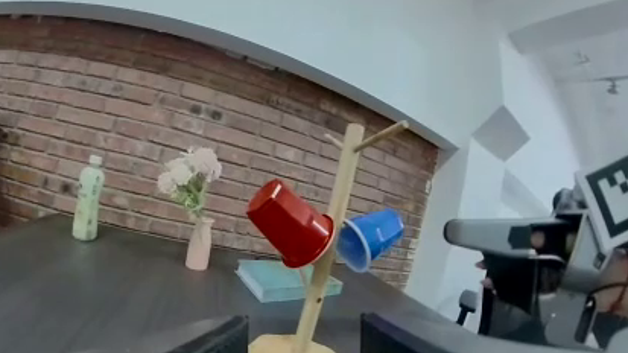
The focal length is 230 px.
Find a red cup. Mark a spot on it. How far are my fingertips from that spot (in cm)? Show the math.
Where the fingertips would meet: at (317, 304), depth: about 11.0 cm
Red cup: at (301, 233), depth: about 22.2 cm
Ahead = object depth - fingertip depth = 22.2 - 11.0 = 11.2 cm
Right of the fingertips: about -0.8 cm
Down from the fingertips: about -2.0 cm
Total distance = sqrt(ahead^2 + right^2 + down^2) = sqrt(11.2^2 + (-0.8)^2 + (-2.0)^2) = 11.4 cm
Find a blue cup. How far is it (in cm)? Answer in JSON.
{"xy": [368, 236], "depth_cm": 26.2}
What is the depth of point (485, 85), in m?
0.862
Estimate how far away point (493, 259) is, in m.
0.178
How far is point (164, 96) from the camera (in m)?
0.664
